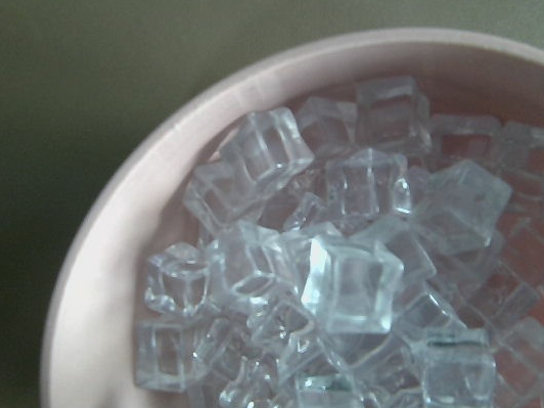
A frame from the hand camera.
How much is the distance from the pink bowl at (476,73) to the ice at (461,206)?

4.3 centimeters

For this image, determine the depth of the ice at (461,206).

15.5 centimeters

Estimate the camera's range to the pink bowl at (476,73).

13.7 centimeters

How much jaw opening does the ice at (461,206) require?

2.4 centimeters

